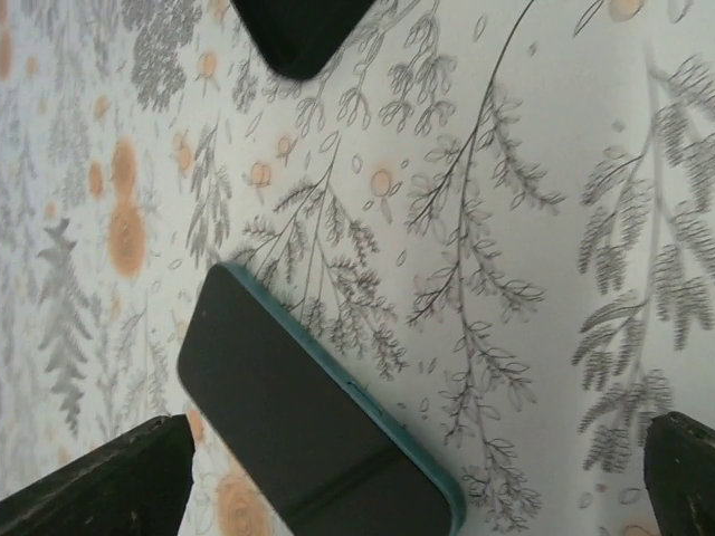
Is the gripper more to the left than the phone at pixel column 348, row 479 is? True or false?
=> false
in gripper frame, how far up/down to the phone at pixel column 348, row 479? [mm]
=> 75mm down
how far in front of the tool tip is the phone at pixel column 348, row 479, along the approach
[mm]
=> 57mm
